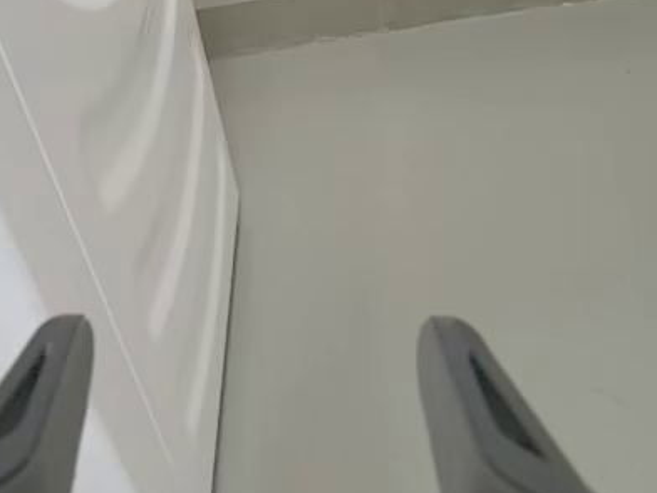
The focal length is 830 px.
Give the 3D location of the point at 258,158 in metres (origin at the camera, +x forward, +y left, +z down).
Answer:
(0.845, 0.072, -0.090)

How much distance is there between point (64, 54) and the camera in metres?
0.351

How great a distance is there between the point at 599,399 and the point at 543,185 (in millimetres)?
234

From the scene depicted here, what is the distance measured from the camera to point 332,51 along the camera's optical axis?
38.96 inches

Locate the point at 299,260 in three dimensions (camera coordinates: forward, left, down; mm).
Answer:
(722, 27, 13)

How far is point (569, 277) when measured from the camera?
66.3 centimetres

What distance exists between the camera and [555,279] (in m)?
0.666

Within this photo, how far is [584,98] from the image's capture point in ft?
2.757

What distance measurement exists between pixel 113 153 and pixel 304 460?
270 millimetres

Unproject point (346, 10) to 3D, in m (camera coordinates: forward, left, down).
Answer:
(0.991, -0.021, -0.285)

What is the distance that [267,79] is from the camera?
3.171ft

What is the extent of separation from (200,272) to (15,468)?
504 millimetres

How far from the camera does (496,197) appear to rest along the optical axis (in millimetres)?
747

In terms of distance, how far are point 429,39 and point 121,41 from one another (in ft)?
1.951

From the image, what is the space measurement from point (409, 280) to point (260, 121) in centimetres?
30.4

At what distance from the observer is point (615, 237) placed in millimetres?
690

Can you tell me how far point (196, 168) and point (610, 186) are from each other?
0.363 m

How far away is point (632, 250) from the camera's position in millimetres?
676
